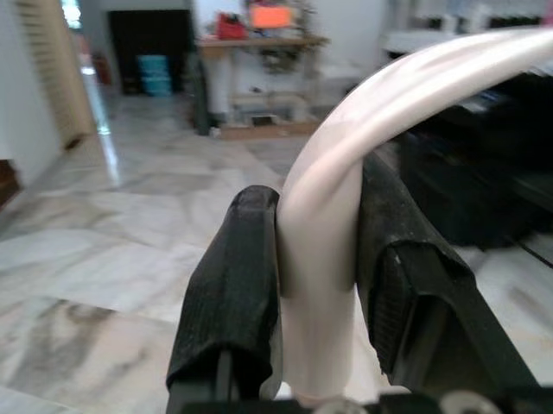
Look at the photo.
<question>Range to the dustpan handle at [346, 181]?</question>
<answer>About 0.069 m from the camera.</answer>
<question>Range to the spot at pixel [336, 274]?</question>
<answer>About 0.078 m from the camera.</answer>
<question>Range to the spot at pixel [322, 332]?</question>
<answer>About 0.087 m from the camera.</answer>
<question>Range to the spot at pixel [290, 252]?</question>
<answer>About 0.076 m from the camera.</answer>
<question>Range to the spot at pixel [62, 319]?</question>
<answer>About 1.103 m from the camera.</answer>
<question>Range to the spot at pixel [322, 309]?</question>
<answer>About 0.083 m from the camera.</answer>
